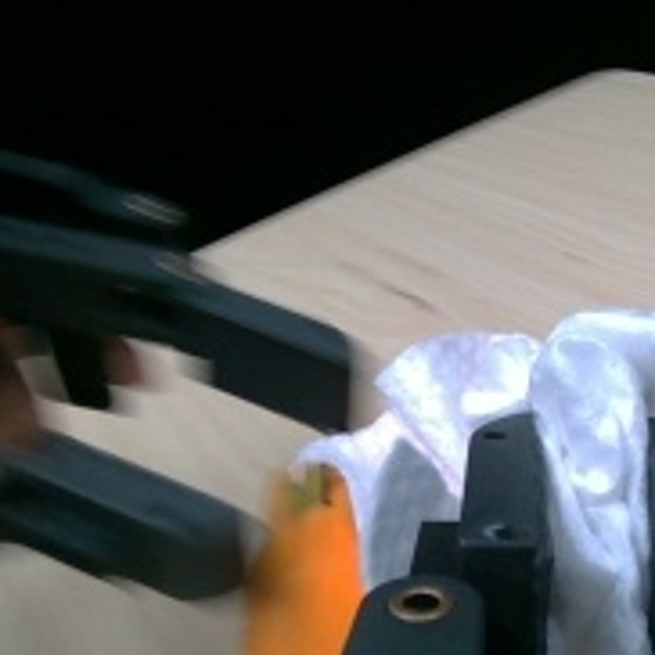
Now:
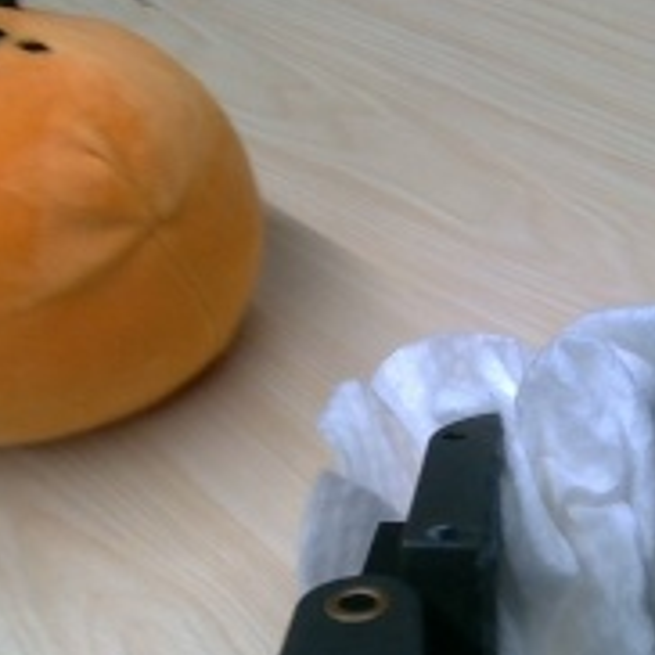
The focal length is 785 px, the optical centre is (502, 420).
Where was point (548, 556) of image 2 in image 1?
moved
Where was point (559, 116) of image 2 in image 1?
out of view
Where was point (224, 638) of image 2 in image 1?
out of view
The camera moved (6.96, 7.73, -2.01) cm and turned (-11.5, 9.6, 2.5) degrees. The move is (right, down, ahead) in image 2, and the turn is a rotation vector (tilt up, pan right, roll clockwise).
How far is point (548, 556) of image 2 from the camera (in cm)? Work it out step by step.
In image 1: it moved, so can't triangulate
Depth by eye ≈ 8.5 cm
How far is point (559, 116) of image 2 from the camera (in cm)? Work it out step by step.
In image 1: out of view, so can't triangulate
Depth by eye ≈ 30.2 cm
